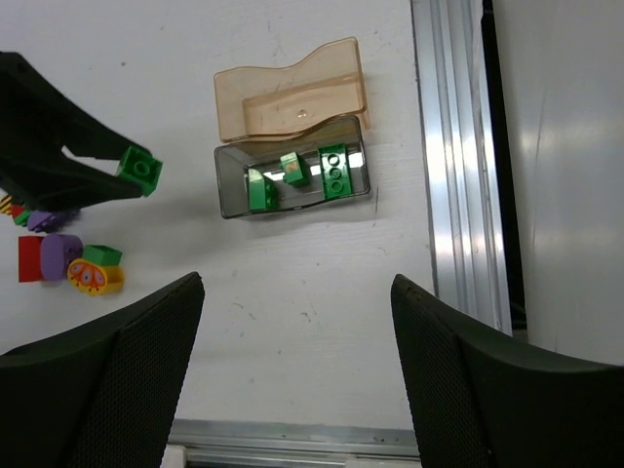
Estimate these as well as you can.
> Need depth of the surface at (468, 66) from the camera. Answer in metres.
0.454
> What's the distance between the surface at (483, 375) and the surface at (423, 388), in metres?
0.039
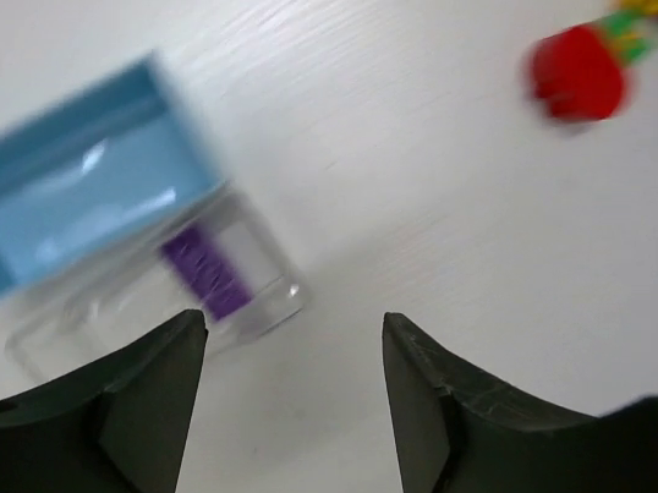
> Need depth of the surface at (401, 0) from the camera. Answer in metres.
0.317
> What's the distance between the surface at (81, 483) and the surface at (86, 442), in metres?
0.006
